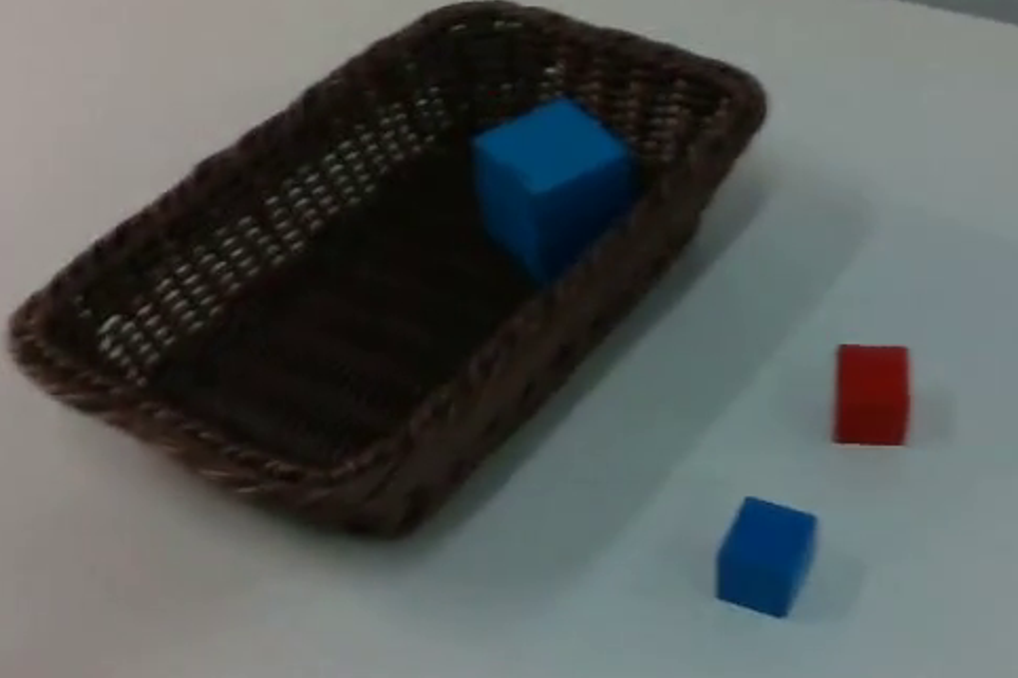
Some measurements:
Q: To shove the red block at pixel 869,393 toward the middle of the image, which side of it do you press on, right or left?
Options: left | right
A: right
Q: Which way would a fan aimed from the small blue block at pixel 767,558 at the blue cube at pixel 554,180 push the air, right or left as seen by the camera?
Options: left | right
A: left
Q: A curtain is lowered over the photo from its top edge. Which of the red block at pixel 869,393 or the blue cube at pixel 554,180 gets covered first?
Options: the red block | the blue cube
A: the blue cube
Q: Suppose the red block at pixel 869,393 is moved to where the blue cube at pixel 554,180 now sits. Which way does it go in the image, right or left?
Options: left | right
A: left
